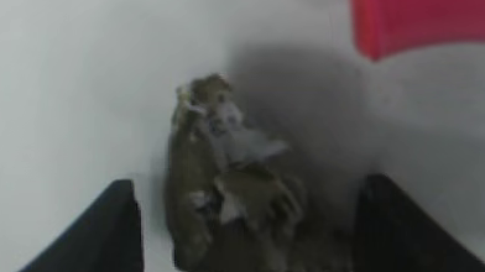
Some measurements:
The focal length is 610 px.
Query: How far does the crumpled paper wad at (243, 216) lie from the point of view of this shot? (Unit: inches) Round it. Tell me briefly.
Result: Looks like 4 in.
